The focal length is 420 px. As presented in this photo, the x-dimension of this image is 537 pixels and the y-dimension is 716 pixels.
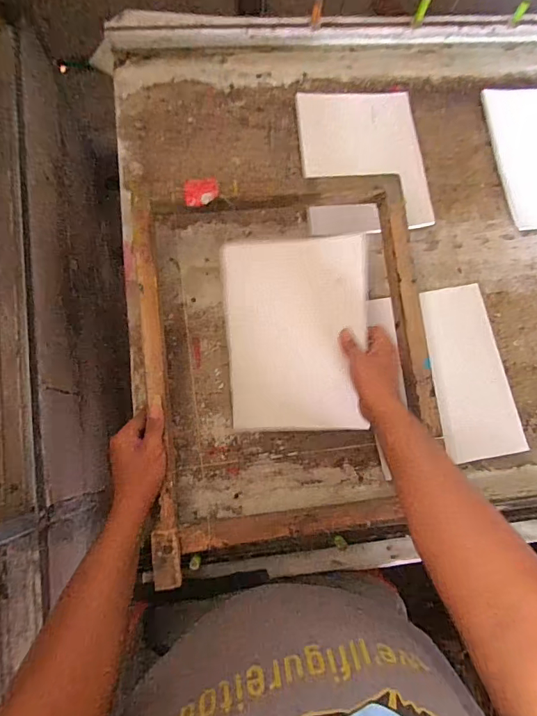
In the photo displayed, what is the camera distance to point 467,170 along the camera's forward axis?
0.731 meters

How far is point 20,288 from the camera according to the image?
2.684 feet

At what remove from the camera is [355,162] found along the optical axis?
2.330 feet

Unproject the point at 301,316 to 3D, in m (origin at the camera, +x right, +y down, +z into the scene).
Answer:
(0.048, -0.061, 0.621)

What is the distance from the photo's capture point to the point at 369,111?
0.716 meters

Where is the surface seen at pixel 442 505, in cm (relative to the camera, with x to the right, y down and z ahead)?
(17.4, 14.8, 42.3)

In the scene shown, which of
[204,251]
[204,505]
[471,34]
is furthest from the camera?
[471,34]

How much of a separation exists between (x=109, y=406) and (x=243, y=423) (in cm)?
56.4

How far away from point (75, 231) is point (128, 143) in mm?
519

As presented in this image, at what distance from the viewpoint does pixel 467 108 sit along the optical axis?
0.749 m

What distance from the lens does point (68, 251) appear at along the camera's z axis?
1.073 metres

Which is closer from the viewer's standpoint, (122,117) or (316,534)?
(316,534)

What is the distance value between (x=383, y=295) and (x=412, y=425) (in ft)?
0.874

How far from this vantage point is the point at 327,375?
0.622m

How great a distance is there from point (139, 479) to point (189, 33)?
0.717 m

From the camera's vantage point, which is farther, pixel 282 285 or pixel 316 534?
pixel 282 285

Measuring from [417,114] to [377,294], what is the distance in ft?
1.123

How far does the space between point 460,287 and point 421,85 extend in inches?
14.99

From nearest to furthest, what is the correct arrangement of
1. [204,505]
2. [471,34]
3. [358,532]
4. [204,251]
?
1. [358,532]
2. [204,505]
3. [204,251]
4. [471,34]

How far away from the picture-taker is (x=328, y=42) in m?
0.733

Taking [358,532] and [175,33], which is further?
[175,33]

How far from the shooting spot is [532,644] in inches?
12.43

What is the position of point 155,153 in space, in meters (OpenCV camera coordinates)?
(-0.184, -0.333, 0.691)
